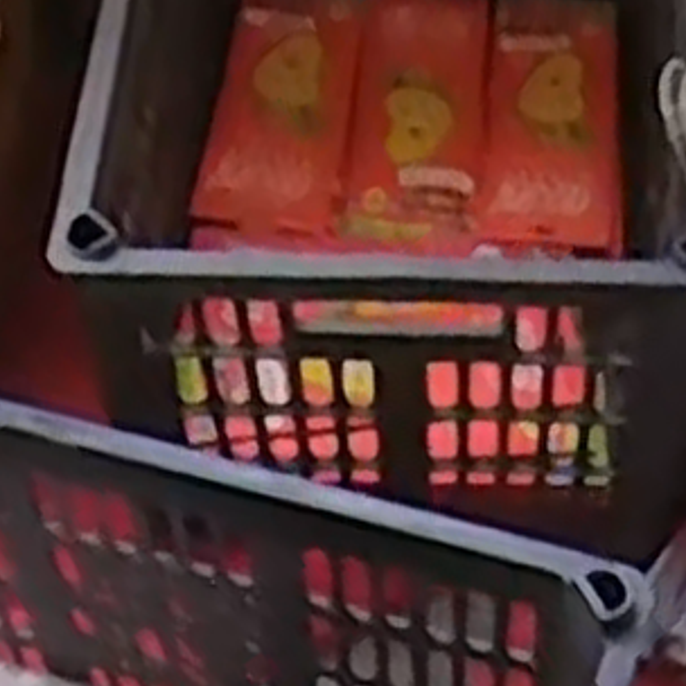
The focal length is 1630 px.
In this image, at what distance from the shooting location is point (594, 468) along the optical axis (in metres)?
0.965

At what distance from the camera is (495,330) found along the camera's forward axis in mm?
854

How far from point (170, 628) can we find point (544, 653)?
0.212 meters

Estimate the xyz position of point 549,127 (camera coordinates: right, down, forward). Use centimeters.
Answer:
(14.6, -15.1, 116.0)

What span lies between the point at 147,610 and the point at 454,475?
225 millimetres

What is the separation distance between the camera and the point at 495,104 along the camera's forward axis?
3.889ft

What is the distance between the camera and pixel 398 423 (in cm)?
93.0

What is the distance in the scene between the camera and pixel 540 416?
934mm

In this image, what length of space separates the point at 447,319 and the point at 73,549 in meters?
0.224

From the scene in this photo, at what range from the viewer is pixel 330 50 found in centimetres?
122.0

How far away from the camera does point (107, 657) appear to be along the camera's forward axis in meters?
0.895

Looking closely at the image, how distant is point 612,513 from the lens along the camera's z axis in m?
0.975

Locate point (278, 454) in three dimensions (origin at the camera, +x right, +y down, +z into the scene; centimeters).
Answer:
(-3.8, 6.6, 97.2)

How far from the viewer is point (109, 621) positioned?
0.871m

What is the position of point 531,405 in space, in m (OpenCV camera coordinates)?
(0.108, 0.035, 0.930)
